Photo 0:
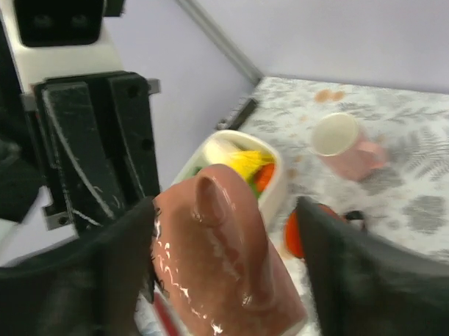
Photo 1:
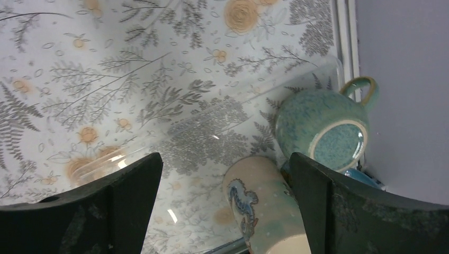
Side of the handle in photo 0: right.
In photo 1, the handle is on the right.
